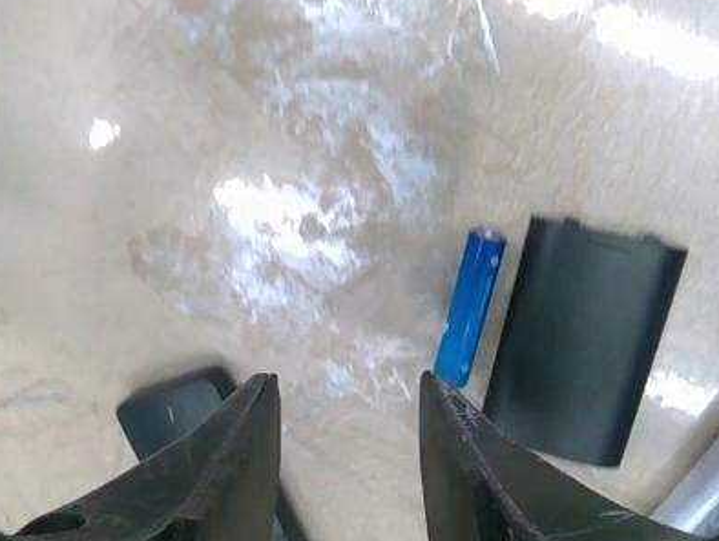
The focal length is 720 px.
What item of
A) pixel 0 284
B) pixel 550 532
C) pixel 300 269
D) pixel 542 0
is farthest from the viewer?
pixel 0 284

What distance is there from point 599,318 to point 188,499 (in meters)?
0.131

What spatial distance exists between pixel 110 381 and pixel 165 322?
3.1 cm

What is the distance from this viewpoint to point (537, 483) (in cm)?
8.7

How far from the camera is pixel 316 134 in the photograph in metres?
0.195

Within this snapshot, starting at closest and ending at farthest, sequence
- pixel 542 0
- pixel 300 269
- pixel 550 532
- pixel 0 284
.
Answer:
pixel 550 532 → pixel 542 0 → pixel 300 269 → pixel 0 284

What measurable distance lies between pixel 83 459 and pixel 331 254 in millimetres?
118

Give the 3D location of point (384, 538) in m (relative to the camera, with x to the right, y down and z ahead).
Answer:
(0.008, 0.085, 0.223)

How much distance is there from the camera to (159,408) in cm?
21.4

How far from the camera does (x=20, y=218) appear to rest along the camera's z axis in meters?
0.223

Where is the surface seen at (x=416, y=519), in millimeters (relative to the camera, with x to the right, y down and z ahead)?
(18, 77, 219)

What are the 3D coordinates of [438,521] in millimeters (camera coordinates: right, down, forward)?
(12, 37, 105)

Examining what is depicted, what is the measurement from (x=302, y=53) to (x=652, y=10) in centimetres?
8.6

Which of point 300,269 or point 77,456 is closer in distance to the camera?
point 300,269

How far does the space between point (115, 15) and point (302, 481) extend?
147mm

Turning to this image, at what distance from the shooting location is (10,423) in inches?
9.65

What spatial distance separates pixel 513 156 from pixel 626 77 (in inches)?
1.26

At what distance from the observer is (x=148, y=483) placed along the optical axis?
0.284 ft

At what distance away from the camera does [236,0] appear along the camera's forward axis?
0.191m

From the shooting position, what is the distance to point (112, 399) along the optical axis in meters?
0.233

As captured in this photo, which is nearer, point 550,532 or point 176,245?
point 550,532

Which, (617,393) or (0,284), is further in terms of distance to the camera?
(0,284)

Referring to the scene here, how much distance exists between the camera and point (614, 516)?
0.247 ft
